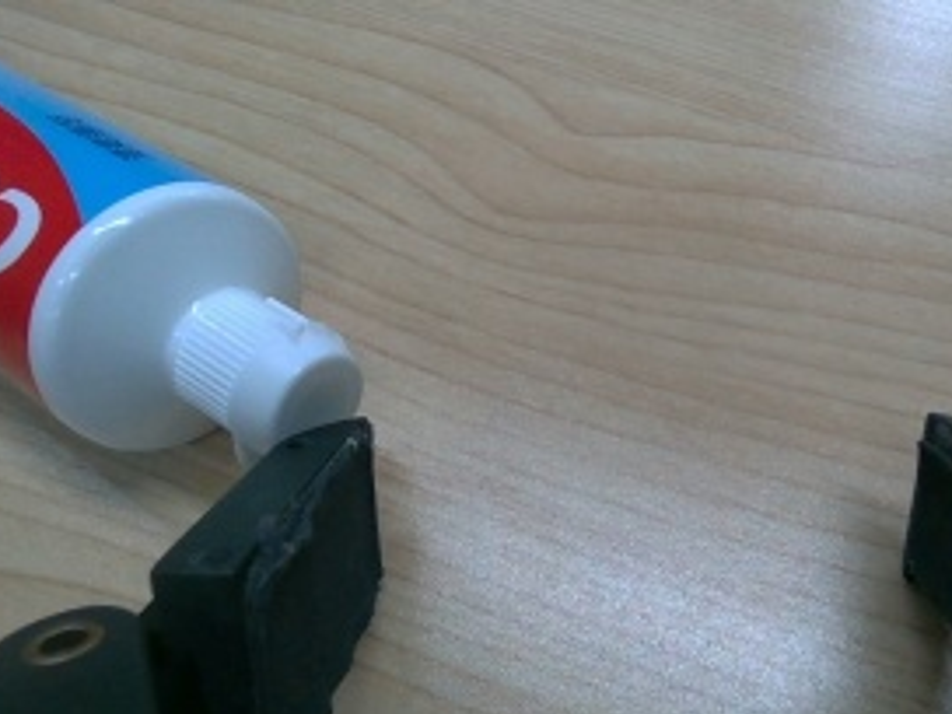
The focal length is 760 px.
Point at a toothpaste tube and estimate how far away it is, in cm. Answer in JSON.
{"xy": [106, 271], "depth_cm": 8.8}
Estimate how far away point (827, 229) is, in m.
0.137
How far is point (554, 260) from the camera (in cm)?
13.5
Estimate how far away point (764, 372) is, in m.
0.123
